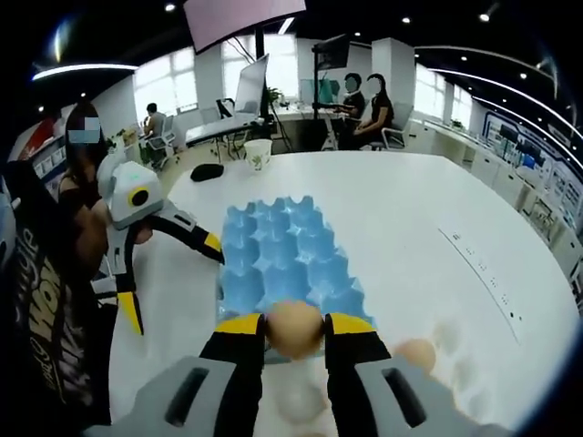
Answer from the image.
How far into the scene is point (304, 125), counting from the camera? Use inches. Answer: 78.6 inches
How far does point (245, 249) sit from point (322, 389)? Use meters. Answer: 0.186 meters
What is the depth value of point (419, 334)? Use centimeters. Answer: 15.9 centimeters
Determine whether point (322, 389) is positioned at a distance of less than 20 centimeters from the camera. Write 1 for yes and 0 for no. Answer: 1
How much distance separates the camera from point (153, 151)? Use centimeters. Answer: 272.6 centimeters
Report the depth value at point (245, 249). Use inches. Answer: 9.5 inches
